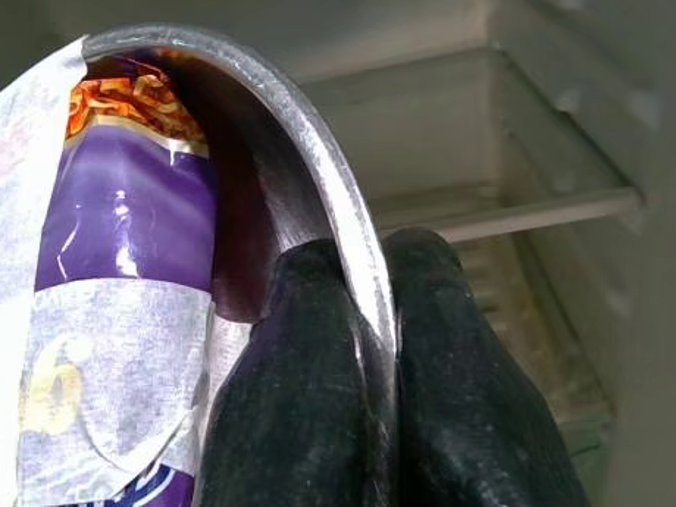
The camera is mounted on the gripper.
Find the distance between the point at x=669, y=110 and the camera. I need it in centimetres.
25.2 centimetres
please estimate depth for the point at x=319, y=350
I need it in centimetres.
6.5 centimetres
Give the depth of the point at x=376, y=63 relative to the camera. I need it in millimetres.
477 millimetres
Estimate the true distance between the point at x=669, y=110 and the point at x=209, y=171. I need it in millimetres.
218 millimetres
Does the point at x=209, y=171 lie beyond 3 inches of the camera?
Yes
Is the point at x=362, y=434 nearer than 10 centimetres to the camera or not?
Yes
